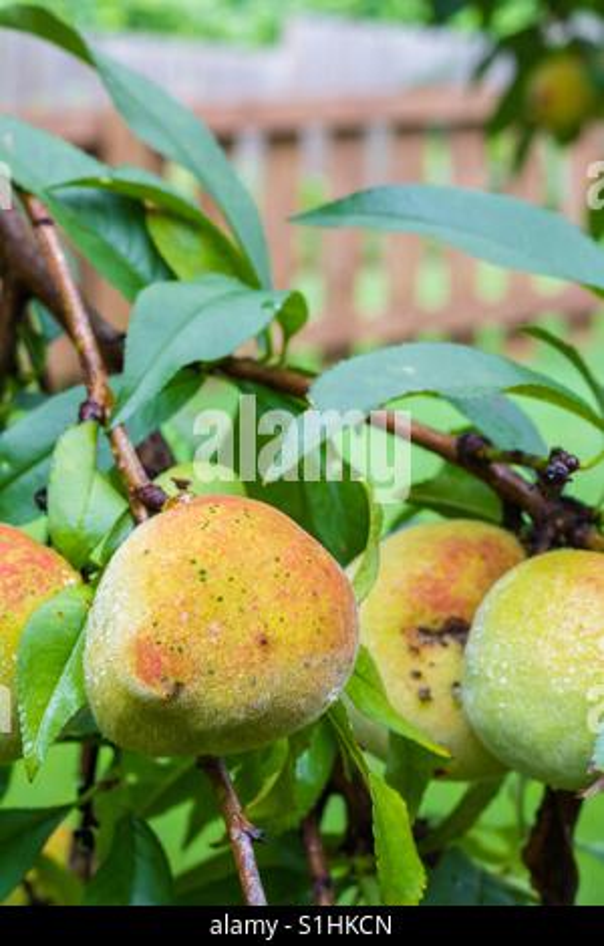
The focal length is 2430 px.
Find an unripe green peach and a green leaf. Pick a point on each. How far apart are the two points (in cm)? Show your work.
Unripe green peach: at (218, 631), depth ≈ 50.6 cm
Green leaf: at (51, 671), depth ≈ 53.2 cm
Gap across the image ≈ 3.9 cm
Depth gap = 53.2 − 50.6 = 2.6 cm
Distance = √(gap across the image² + depth gap²) = √(3.9² + 2.6²) = 4.7 cm
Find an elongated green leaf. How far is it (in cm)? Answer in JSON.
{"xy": [383, 824], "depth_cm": 55.5}
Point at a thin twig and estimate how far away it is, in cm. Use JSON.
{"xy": [89, 359], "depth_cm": 61.5}
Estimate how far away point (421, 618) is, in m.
0.619
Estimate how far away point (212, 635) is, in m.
0.506
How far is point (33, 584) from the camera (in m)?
0.545
